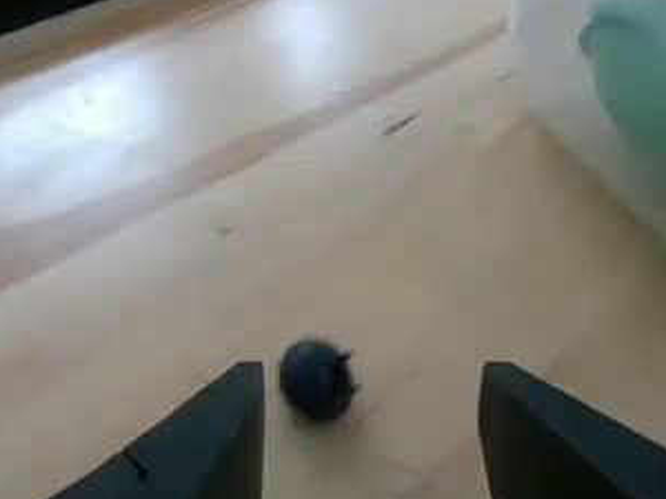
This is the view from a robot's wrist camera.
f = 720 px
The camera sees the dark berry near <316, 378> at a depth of 13.8 centimetres.
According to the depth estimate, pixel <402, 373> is 14.8 centimetres from the camera.
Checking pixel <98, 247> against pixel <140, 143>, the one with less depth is pixel <98, 247>.
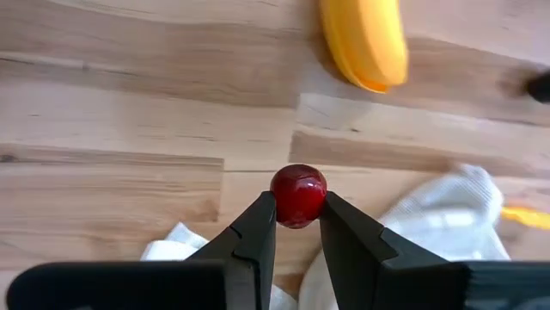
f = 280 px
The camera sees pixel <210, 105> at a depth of 15.5 centimetres.
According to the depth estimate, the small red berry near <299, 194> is 9.6 centimetres from the camera.
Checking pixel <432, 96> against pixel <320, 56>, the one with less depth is pixel <320, 56>.
